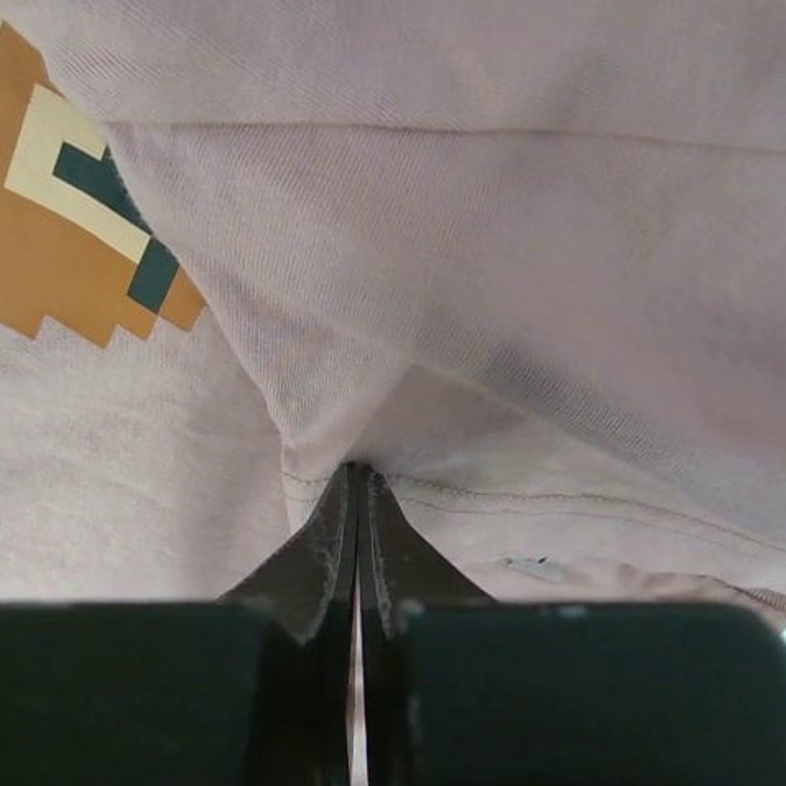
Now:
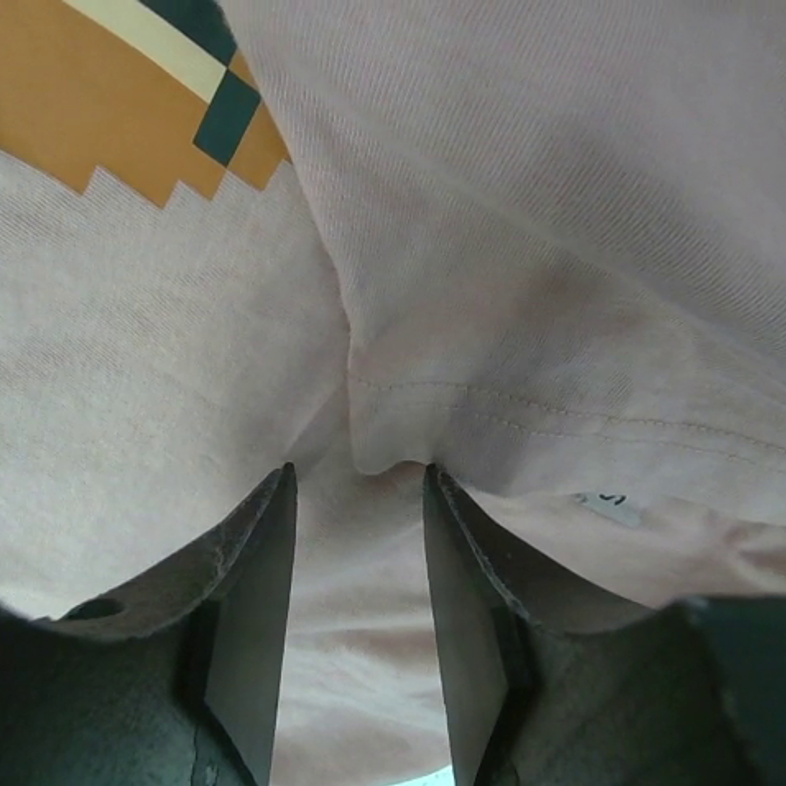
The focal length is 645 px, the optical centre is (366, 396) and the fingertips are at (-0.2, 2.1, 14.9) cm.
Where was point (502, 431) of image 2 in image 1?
[421, 512]
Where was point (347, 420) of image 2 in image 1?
[285, 509]
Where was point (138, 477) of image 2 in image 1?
[100, 572]
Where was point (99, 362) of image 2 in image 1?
[57, 476]
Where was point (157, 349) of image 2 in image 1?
[108, 463]
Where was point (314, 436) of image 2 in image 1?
[259, 525]
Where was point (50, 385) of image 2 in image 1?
[14, 497]
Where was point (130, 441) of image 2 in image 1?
[90, 542]
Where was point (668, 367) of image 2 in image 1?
[558, 452]
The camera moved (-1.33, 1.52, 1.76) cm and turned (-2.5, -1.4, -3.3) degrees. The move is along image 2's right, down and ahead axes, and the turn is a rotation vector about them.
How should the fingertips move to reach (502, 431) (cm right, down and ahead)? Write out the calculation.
Match in image 1: (421, 512)
Lens distortion: small
With the camera's turn undone = (421, 512) rotated by (2.5, 1.4, 3.3) degrees = (431, 487)
Parallax in x = 431 − 502 = -71 px
Pixels from centre = 431 − 366 = 65 px
Depth = (focal length × move right − pixels from centre × move ahead) ÷ parallax = (645 × (-1.33) − 65 × 1.76) ÷ (-71) = (-857.85 − 114.4) ÷ (-71) = -972.25 ÷ (-71) = 13.7 cm
Right of the camera = (x − centre x) × depth ÷ focal length = (502 − 366) × 13.7 ÷ 645 = 2.9 cm
Down from the camera = (y − centre y) × depth ÷ focal length = (431 − 396) × 13.7 ÷ 645 = 0.7 cm
Offset = (right, down, depth) − fingertips = (2.9, 0.7, 13.7) − (-0.2, 2.1, 14.9) = (3.1, -1.4, -1.2) cm
Would the fingertips close on that exact spot? maybe
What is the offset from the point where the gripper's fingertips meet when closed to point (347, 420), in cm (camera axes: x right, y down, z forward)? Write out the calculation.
Match in image 1: (285, 509)
Lens distortion: small
With the camera's turn undone = (285, 509) rotated by (2.5, 1.4, 3.3) degrees = (296, 476)
Parallax in y = 476 − 420 = 56 px
Pixels from centre = 476 − 396 = 80 px
Depth = (focal length × move down − pixels from centre × move ahead) ÷ parallax = (645 × 1.52 − 80 × 1.76) ÷ 56 = (980.4 − 140.8) ÷ 56 = 839.6 ÷ 56 = 15.0 cm
Right of the camera = (x − centre x) × depth ÷ focal length = (347 − 366) × 15.0 ÷ 645 = -0.4 cm
Down from the camera = (y − centre y) × depth ÷ focal length = (420 − 396) × 15.0 ÷ 645 = 0.6 cm
Offset = (right, down, depth) − fingertips = (-0.4, 0.6, 15.0) − (-0.2, 2.1, 14.9) = (-0.2, -1.5, 0.1) cm
Would the fingertips close on that exact spot? maybe
